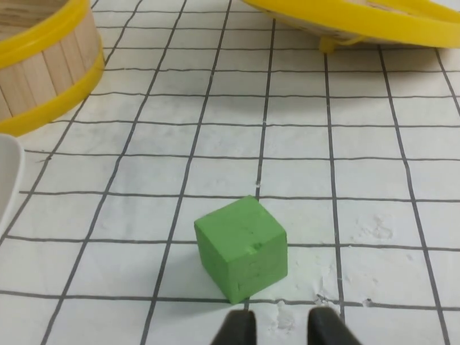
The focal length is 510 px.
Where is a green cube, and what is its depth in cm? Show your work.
Location: (239, 232)
Endpoints: (222, 208), (265, 287)
Size in the image = √((265 − 222)² + (287 − 208)²) = 90 px
Real size ≈ 4.6 cm
Depth = focal length × real size / size in the image = 510 × 4.6 / 90 = 26.1 cm
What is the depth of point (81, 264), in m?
0.284
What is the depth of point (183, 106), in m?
0.396
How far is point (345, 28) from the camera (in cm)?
33.8
